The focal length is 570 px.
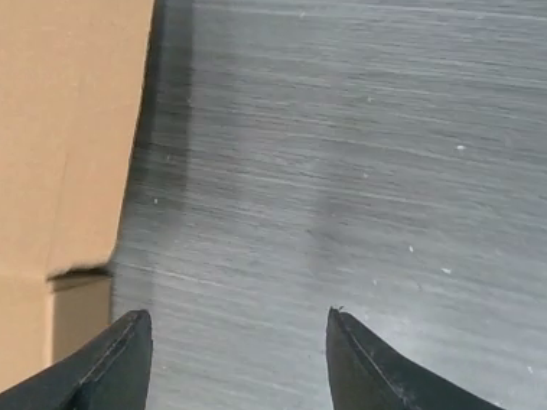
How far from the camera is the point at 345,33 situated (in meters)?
0.311

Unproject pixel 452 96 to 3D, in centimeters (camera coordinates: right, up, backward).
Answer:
(9.1, 5.5, -29.8)

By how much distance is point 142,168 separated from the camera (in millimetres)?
344

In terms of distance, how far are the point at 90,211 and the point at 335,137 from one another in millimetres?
138

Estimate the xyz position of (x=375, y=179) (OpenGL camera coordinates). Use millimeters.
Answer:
(54, 13, -308)

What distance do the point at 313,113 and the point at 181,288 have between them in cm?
12.8

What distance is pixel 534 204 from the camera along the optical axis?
28.9cm

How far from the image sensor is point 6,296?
0.372 meters

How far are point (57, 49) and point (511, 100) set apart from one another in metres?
0.255

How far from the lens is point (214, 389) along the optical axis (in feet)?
1.097

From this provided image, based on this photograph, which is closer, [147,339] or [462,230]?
[147,339]

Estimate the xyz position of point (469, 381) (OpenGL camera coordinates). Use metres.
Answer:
(0.103, -0.093, -0.297)

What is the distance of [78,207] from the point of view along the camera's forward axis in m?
0.301

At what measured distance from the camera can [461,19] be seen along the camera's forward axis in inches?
11.67

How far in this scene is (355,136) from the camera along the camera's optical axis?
311mm

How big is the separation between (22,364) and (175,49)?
0.760 feet

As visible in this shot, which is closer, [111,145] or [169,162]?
[111,145]

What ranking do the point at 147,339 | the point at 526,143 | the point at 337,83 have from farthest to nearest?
the point at 337,83 → the point at 526,143 → the point at 147,339

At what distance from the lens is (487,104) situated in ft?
0.964

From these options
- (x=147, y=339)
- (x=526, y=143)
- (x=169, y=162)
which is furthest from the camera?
(x=169, y=162)

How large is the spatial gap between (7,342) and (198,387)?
14.2cm

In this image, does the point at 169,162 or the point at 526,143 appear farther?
the point at 169,162

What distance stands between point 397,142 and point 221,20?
12.1 cm
